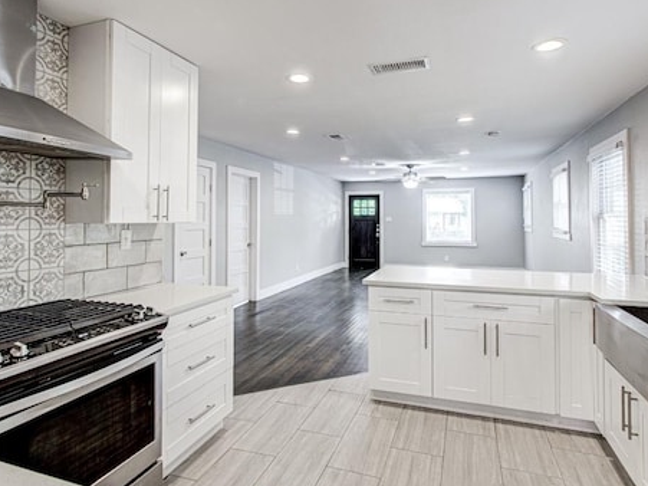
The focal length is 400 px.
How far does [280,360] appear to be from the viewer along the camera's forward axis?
388cm

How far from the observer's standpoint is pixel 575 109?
379 centimetres

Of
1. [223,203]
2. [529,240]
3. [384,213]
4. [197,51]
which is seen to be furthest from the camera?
[384,213]

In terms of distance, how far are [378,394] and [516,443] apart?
97 centimetres

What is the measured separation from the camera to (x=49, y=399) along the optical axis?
1.46 m

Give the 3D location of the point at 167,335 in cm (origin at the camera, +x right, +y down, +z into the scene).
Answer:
(-79, 47, 207)

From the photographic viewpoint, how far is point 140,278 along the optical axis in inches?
108

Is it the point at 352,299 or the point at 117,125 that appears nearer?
the point at 117,125

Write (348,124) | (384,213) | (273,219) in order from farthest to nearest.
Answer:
(384,213) > (273,219) > (348,124)

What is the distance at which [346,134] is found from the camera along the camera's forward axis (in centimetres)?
495

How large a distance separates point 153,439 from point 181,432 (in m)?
0.27

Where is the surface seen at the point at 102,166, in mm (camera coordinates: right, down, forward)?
(-1185, -413, 2222)

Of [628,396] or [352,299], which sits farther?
[352,299]

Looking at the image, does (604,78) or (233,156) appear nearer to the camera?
(604,78)

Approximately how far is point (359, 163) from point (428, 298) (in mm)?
4942

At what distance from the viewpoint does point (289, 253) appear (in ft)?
25.3

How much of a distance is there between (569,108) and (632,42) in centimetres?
149

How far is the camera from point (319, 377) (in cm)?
345

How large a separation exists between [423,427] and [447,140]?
383 cm

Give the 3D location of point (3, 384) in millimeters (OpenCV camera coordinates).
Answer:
(-1020, 452, 1334)

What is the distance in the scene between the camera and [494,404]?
2641 mm

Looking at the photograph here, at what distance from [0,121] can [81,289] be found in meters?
1.08

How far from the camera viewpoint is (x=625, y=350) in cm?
192
